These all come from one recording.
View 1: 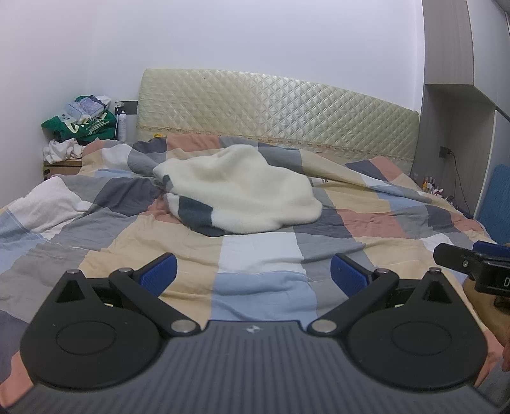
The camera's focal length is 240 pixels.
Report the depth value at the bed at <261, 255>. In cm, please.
48.2 centimetres

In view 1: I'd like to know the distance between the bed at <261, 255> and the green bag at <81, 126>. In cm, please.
118.8 centimetres

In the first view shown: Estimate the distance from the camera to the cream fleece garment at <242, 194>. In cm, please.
67.6 centimetres

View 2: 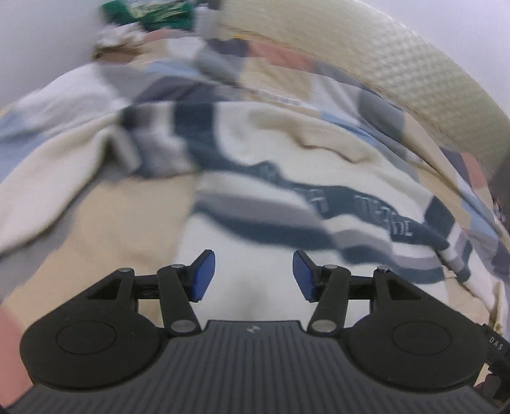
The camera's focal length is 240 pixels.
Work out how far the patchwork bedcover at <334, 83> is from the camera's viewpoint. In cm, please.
68.4 centimetres

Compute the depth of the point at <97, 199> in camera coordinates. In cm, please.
24.7 centimetres

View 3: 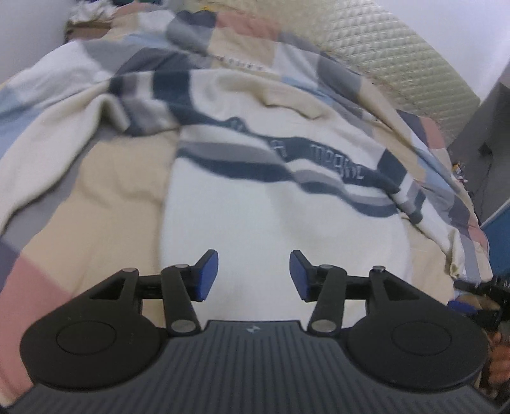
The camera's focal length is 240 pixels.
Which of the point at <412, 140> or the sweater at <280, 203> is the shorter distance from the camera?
the sweater at <280, 203>

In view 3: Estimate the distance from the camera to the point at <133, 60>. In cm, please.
42.1 centimetres

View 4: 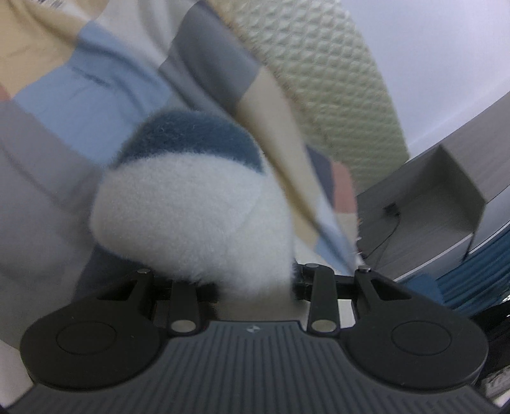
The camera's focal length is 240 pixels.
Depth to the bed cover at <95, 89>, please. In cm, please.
23.2 centimetres

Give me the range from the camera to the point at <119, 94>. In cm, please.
25.6 centimetres

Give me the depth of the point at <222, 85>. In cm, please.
36.0 centimetres

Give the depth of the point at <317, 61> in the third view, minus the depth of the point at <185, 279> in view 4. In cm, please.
63.8 centimetres

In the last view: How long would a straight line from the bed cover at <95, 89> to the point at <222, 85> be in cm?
20.2 centimetres

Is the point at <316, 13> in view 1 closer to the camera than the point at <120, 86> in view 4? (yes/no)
no

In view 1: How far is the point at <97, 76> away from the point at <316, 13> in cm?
151.9 centimetres

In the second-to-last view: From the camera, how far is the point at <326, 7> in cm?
84.0 centimetres

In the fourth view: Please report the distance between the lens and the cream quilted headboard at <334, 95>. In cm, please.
82.1 centimetres

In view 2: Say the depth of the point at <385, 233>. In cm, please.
34.1 centimetres

